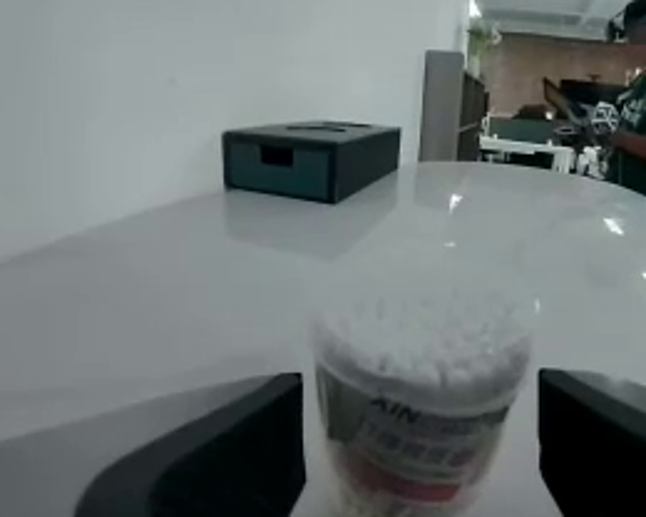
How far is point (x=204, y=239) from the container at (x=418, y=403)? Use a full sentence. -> The estimated distance from the container at (x=418, y=403) to point (x=204, y=239) is 0.277 metres.
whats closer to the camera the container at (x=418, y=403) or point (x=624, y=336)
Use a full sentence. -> Of the container at (x=418, y=403) and point (x=624, y=336), the lower depth value goes to the container at (x=418, y=403).
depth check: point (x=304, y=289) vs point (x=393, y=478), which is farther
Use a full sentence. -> Between point (x=304, y=289) and point (x=393, y=478), the more distant from the lens is point (x=304, y=289).
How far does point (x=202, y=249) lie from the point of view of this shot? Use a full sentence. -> Measured from the camera, point (x=202, y=249) is 0.302 metres away.
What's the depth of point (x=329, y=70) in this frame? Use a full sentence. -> Point (x=329, y=70) has a depth from the camera of 0.615 metres.
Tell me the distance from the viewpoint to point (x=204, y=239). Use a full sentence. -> Measured from the camera, point (x=204, y=239) is 0.320 metres away.
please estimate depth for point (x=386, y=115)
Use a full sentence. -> In this image, the depth of point (x=386, y=115) is roughly 0.900 metres.
